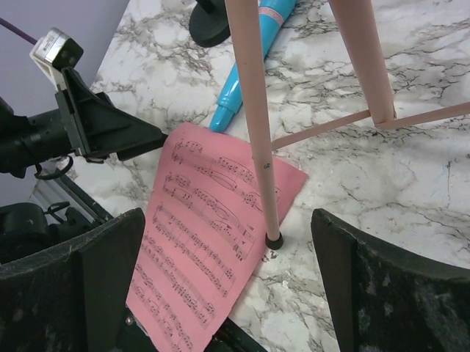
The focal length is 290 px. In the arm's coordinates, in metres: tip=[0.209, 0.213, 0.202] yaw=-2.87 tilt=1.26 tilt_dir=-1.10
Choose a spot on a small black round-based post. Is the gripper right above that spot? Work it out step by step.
Small black round-based post: pixel (209, 29)
Spot straight below the gripper: (330, 245)
Error right in the image ≈ -0.143 m
Error up in the image ≈ 0.347 m
Image right, in the arm's axes = (cos(yaw), sin(yaw)) = (cos(-2.87), sin(-2.87)) = (-0.963, -0.268)
Image up, in the arm's axes = (-sin(yaw), cos(yaw)) = (0.268, -0.963)
Move = error right × image right + error up × image up = -0.143 × (-0.963, -0.268) + 0.347 × (0.268, -0.963) = (0.231, -0.296) m
New position = tip + move = (0.209, 0.213) + (0.231, -0.296) = (0.440, -0.083) m
Length of the move = √(0.231² + (-0.296)²) = 0.375 m
Lined up (within 0.02 m)? 0.375 ≥ 0.02, so no
